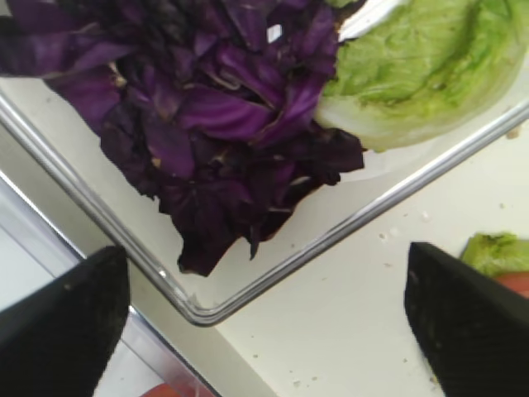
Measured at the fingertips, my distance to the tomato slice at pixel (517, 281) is one hundred twenty-seven millimetres.
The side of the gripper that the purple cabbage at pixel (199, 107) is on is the left.
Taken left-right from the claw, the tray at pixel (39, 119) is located ninety-two millimetres left.
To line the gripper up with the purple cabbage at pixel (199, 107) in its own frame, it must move forty millimetres up.
